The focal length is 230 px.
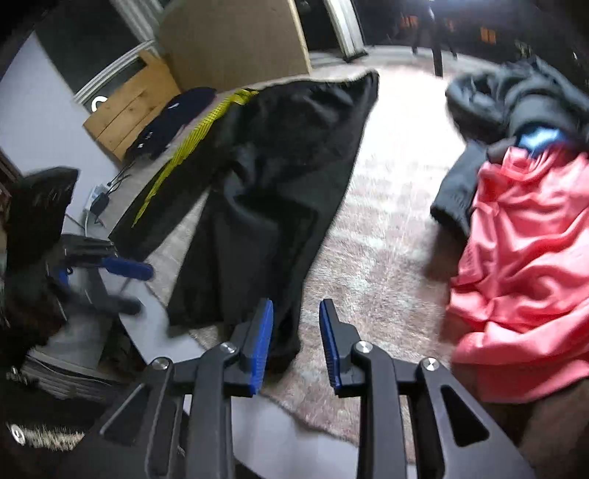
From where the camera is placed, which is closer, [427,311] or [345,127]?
[427,311]

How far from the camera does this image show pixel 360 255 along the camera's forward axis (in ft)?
0.613

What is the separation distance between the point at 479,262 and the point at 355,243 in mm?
108

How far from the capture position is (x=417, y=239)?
174mm

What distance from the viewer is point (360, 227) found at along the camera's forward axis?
0.199 metres

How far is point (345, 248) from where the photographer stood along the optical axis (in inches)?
7.67

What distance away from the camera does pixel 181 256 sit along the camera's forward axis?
0.272 m

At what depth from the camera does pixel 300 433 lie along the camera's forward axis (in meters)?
0.126

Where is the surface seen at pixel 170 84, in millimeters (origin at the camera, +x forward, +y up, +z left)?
(599, 609, 461)

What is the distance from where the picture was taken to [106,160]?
53.5cm

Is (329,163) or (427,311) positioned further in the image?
(329,163)

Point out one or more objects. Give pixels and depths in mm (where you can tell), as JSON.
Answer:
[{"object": "wooden crate", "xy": [129, 107], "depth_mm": 512}, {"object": "pink-red garment", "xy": [523, 258]}, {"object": "dark jacket", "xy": [515, 95]}]

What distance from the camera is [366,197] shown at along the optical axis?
0.700ft

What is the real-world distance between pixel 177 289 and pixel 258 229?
120mm

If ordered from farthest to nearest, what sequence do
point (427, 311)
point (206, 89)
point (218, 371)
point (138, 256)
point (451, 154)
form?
point (206, 89), point (138, 256), point (451, 154), point (427, 311), point (218, 371)

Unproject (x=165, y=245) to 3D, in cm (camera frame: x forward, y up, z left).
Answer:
(29.6, 0.0, 18.7)

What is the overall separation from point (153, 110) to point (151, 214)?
1.849ft

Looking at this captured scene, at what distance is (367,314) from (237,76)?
711mm
